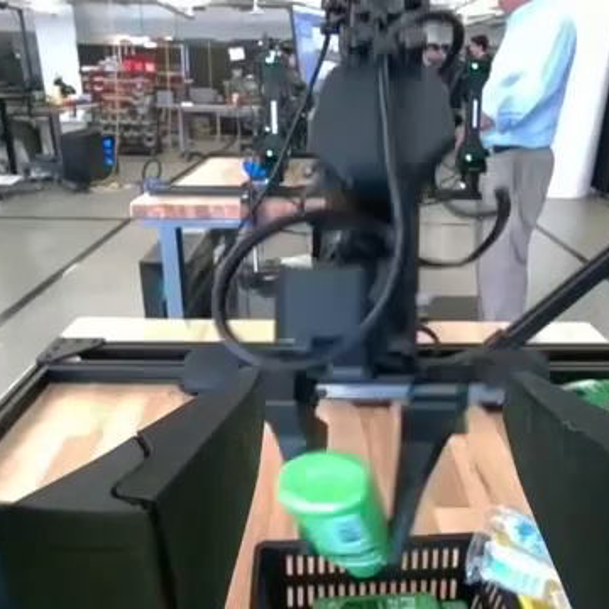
**Question:** Which is closer to the gripper's jaws: the black basket located at (296, 577), or the green tube located at (327, 493)? Answer in JSON.
**Answer:** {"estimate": "green tube"}

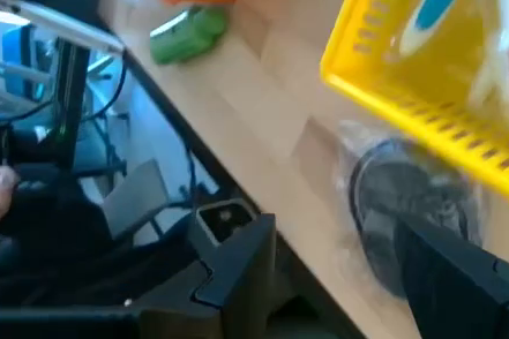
**Question:** Which is closer to the gripper's jaws: the yellow basket located at (414, 88), or the small green bottle located at (186, 36)? Answer in JSON.
**Answer:** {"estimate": "yellow basket"}

